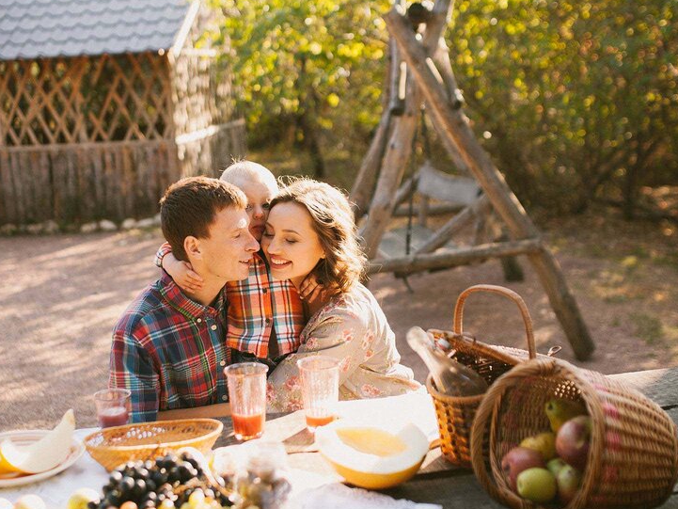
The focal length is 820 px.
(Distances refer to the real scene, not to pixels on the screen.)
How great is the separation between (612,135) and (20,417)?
21.0ft

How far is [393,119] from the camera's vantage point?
5.90m

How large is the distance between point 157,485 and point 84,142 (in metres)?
9.68

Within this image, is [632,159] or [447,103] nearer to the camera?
[447,103]

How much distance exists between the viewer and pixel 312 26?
8.96m

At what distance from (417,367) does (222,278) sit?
9.53 feet

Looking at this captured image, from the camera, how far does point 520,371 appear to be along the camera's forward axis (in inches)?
65.1

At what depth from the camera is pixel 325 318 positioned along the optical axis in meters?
2.76

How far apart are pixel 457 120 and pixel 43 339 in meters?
3.33

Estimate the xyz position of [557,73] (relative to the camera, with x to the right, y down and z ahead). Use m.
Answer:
(2.32, -1.93, 8.91)

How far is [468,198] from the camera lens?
6592 mm

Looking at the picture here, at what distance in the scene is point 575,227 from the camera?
29.8 ft

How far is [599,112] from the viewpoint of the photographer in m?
8.50

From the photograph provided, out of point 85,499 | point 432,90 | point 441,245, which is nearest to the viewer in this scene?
point 85,499

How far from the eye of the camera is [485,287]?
2.08 metres

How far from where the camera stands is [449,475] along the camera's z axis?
1902 mm

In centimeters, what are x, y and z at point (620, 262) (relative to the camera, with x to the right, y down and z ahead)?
(253, 7, 763)

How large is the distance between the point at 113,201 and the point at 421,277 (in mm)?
4972

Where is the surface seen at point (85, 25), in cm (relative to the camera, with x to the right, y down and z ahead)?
(-329, -297, 1042)

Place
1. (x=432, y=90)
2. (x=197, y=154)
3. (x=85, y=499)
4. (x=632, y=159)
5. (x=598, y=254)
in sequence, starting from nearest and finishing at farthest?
(x=85, y=499) < (x=432, y=90) < (x=598, y=254) < (x=632, y=159) < (x=197, y=154)

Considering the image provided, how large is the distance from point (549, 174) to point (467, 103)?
49.0 inches

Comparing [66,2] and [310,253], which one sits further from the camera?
[66,2]

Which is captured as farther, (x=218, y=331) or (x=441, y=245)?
(x=441, y=245)
